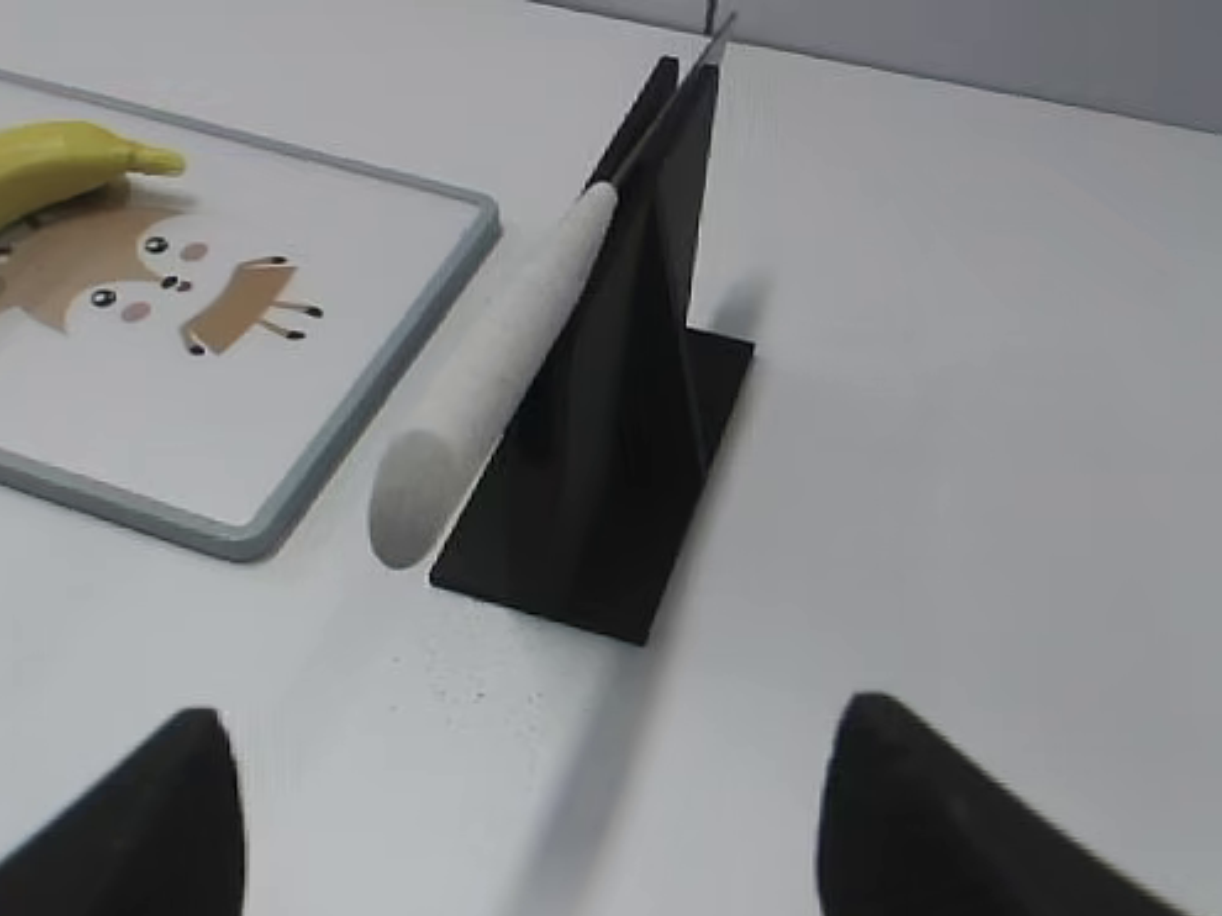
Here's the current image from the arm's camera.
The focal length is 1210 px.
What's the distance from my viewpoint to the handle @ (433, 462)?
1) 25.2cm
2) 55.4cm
1)
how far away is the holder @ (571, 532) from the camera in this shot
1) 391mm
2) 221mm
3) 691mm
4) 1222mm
1)
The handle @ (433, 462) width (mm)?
17mm.
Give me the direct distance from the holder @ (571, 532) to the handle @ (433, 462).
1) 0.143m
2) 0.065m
1)
